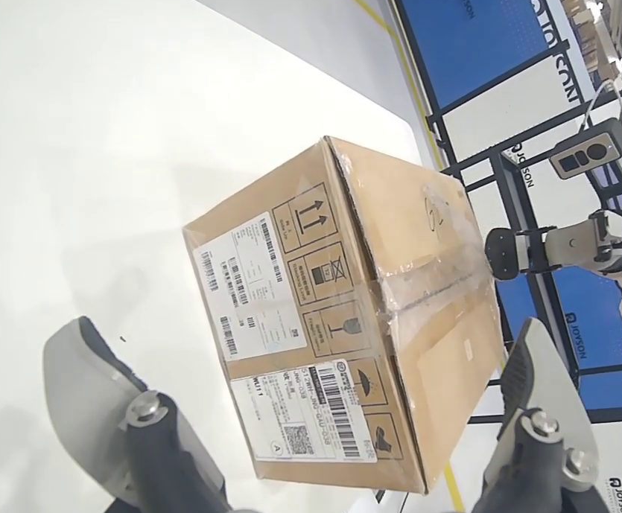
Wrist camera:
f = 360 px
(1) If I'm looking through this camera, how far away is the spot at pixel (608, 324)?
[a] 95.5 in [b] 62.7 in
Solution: a
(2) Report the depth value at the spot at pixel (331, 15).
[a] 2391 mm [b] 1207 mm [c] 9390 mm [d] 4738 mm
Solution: a
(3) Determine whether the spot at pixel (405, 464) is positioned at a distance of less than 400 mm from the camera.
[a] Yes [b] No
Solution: a
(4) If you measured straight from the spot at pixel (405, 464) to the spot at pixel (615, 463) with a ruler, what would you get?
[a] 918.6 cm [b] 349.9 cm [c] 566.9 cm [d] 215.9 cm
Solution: b
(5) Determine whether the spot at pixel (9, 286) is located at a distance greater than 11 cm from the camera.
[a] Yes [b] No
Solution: a
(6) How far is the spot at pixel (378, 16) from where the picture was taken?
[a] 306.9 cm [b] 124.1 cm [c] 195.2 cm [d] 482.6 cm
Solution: a
